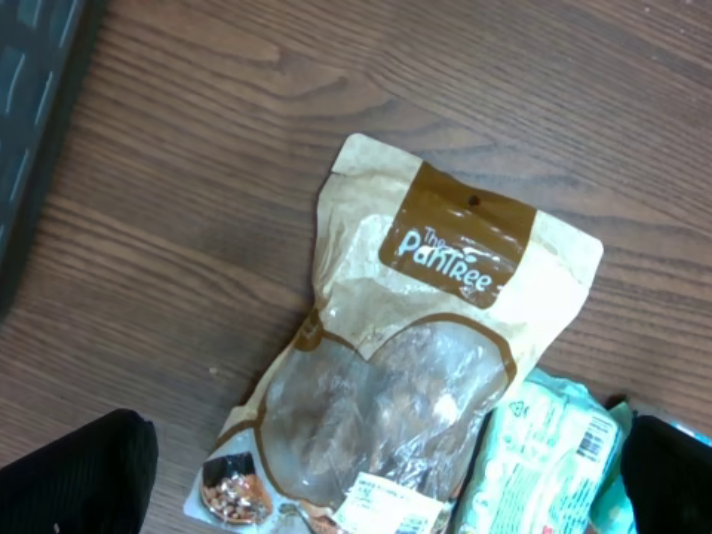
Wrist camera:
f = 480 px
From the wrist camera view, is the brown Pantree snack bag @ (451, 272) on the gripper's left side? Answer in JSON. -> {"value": false}
